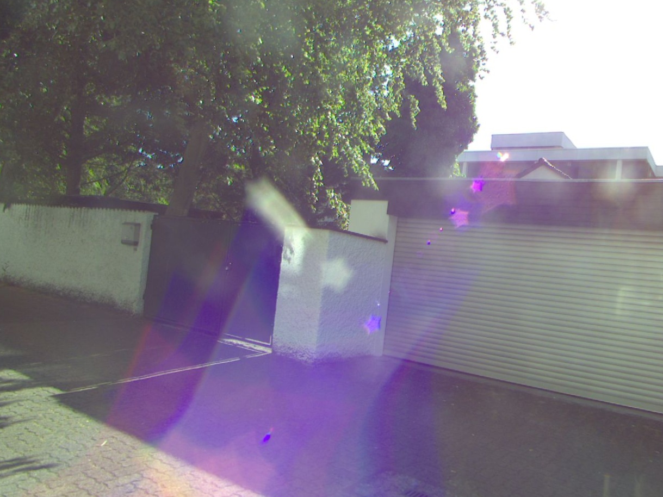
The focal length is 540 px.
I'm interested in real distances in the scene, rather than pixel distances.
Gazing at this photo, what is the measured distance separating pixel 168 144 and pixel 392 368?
7987 mm

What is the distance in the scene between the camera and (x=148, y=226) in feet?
32.8

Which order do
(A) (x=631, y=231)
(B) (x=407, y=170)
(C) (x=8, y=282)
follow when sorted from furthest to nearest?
(B) (x=407, y=170) > (C) (x=8, y=282) > (A) (x=631, y=231)

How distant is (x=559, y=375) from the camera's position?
6929mm

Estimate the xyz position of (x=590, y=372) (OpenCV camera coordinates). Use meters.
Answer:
(3.42, 1.58, 6.68)

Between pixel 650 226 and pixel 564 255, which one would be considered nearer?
pixel 650 226

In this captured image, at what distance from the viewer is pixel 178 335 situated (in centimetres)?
879

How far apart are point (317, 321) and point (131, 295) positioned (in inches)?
168

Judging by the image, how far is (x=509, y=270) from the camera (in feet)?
24.7

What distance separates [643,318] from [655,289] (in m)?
0.38

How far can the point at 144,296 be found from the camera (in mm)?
10008

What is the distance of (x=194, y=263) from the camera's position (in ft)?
30.1

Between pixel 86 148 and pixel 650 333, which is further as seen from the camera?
pixel 86 148

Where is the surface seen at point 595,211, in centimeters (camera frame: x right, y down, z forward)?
(339, -47, 658)

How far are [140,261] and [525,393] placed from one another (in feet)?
22.6

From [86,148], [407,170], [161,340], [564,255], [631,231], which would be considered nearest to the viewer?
[631,231]

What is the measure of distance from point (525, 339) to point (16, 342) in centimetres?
673

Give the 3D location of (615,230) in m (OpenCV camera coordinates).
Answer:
(3.74, -0.24, 6.69)

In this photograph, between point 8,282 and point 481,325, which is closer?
point 481,325

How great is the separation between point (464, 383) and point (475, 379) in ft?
1.33

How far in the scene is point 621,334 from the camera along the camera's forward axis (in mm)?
6506

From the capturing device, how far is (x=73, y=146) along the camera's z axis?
550 inches

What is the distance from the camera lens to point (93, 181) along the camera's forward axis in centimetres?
1907
